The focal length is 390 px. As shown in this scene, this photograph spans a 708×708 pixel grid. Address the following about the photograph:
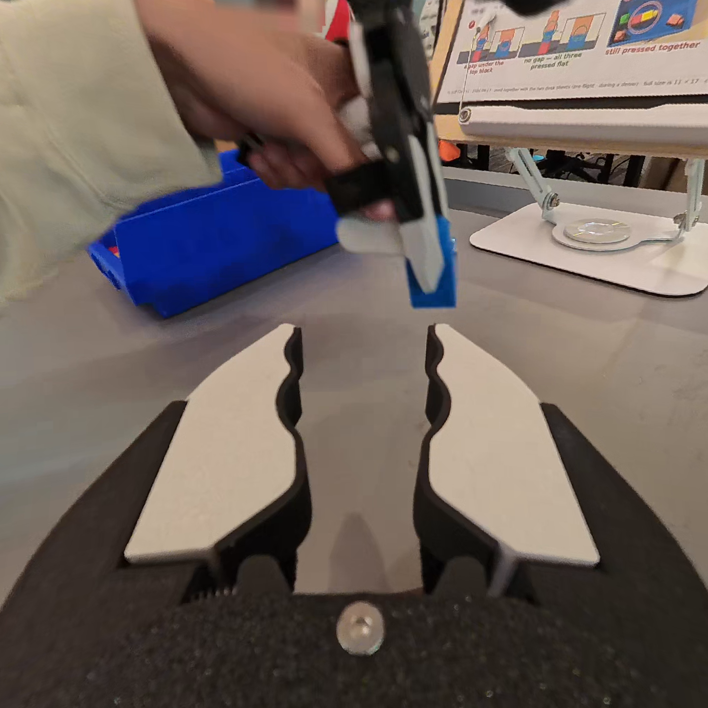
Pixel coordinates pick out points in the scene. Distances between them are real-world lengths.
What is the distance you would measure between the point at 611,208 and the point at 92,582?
1.936 feet

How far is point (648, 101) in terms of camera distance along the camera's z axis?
0.264 m

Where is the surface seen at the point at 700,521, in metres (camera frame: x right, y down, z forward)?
(0.160, 0.077, 0.174)

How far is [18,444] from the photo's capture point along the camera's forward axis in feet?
0.937

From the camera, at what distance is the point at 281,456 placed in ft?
0.256

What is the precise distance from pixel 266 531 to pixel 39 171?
0.234 metres

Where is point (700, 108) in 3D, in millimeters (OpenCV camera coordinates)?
(210, -148, 232)

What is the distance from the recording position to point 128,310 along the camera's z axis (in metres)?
0.434

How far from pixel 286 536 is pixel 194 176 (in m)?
0.225

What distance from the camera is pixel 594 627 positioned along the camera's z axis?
0.052m

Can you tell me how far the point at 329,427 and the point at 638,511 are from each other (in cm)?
20.1

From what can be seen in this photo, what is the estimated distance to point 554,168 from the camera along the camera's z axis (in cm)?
250.4

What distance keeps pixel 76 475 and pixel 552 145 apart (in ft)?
1.386

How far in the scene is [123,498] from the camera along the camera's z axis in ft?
0.231

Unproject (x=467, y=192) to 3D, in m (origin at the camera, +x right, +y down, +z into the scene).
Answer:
(0.176, -0.247, 0.601)

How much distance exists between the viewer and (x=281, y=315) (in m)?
0.382

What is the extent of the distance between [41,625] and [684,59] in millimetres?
397

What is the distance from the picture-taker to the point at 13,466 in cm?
26.9
